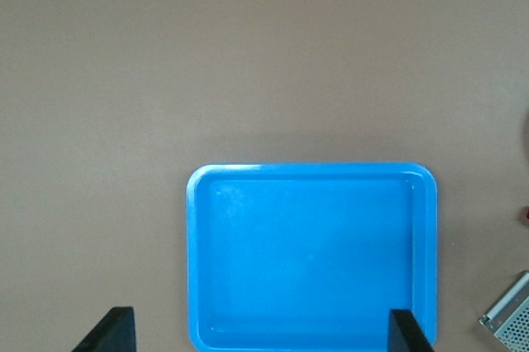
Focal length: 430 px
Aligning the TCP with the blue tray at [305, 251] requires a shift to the right.
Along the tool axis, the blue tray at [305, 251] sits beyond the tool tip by 430 mm.
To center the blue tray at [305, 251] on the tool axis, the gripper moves 33 mm right and 89 mm down.
